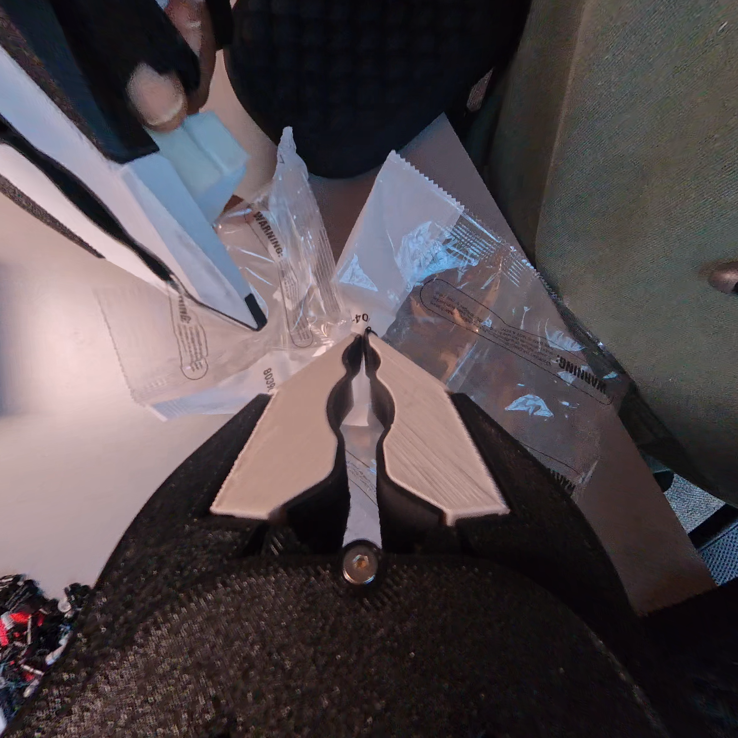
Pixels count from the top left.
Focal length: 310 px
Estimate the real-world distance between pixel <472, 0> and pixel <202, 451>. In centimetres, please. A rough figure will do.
28
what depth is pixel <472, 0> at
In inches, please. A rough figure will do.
7
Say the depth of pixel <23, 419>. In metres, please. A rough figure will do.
0.20
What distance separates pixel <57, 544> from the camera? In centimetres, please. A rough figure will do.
20
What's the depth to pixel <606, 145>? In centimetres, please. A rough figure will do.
14
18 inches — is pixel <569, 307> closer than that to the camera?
yes
